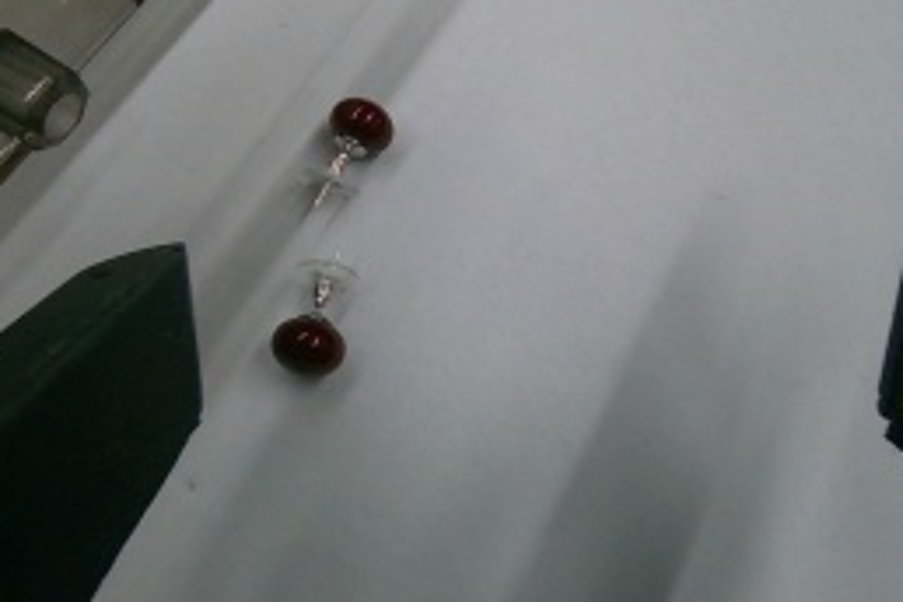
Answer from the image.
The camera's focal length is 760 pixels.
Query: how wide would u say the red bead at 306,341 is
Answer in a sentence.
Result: The span of the red bead at 306,341 from edge to edge is 1.0 centimetres.
